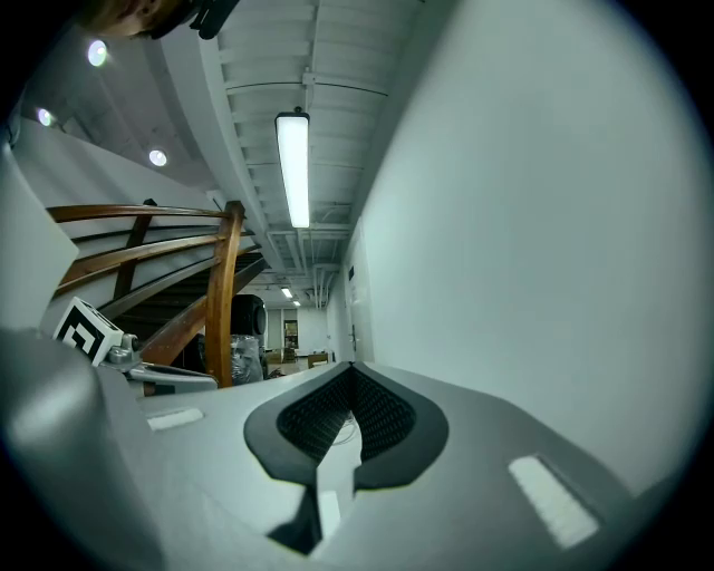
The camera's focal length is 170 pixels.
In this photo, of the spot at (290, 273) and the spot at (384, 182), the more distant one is the spot at (290, 273).
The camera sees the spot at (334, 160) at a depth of 130 cm.
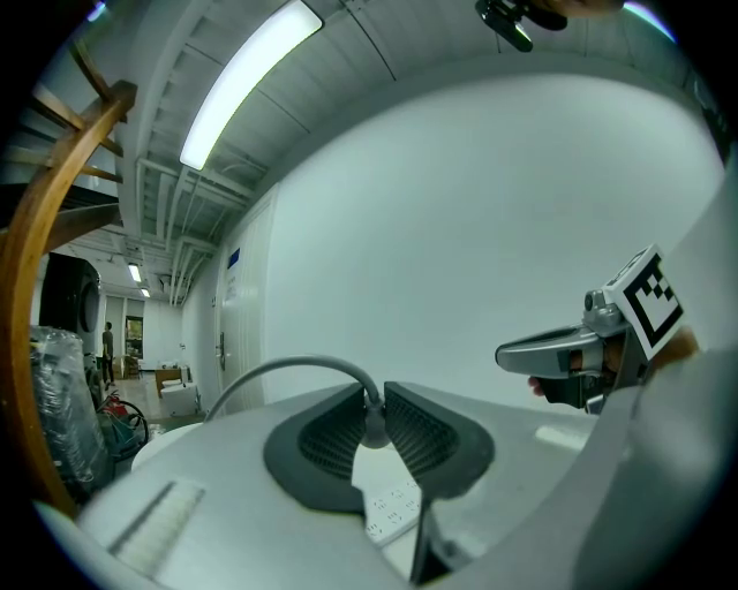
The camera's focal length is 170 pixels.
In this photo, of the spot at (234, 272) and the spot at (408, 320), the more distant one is the spot at (234, 272).
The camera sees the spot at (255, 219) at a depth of 107 cm.
